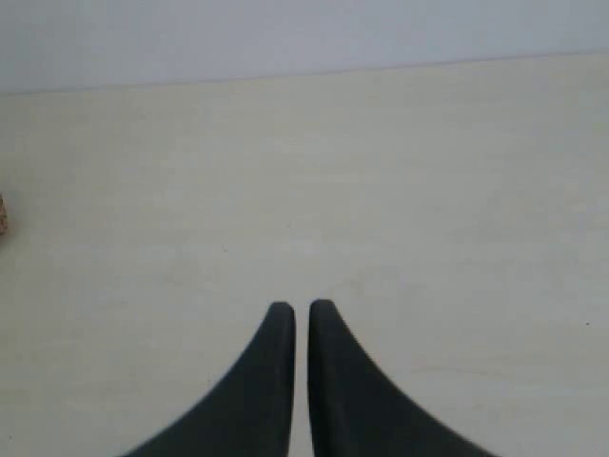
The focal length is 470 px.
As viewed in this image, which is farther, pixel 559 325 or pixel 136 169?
pixel 136 169

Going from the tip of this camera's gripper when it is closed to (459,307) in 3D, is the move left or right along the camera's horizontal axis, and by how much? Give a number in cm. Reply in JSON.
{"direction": "right", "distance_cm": 10.6}

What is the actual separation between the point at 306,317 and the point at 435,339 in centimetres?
21.7

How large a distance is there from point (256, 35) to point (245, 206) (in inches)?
11.47

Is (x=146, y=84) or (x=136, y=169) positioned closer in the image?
(x=136, y=169)

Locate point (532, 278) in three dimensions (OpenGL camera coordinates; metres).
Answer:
(0.162, -0.049, -0.333)

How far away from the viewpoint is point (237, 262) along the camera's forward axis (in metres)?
0.375

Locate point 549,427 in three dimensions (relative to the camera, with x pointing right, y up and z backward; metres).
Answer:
(0.132, -0.117, -0.253)

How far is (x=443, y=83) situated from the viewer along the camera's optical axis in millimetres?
587

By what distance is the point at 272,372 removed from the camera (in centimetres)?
8.2

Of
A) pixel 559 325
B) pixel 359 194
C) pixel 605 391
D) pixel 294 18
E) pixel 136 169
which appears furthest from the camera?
pixel 294 18

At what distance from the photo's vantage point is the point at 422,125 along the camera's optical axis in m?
0.514

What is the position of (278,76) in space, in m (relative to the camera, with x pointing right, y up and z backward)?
(-0.034, 0.185, -0.652)

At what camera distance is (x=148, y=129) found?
569mm

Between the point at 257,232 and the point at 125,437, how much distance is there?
0.593ft

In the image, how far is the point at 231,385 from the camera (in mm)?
79

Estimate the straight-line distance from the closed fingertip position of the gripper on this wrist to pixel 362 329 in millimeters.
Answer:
203

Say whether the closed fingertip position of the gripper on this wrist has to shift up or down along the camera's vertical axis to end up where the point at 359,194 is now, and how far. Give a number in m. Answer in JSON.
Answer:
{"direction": "up", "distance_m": 0.046}

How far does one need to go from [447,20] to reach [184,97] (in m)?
0.354

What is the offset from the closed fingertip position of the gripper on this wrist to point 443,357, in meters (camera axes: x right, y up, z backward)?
(0.088, -0.060, -0.172)

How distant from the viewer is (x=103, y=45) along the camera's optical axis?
0.637m

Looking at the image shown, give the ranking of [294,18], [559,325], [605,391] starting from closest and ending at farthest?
1. [605,391]
2. [559,325]
3. [294,18]

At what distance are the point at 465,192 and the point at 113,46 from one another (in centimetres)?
49.9

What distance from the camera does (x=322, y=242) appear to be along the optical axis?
0.384 m

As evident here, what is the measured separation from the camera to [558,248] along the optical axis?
0.352m

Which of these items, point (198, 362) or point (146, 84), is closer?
point (198, 362)

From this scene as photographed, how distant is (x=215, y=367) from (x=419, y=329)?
135mm
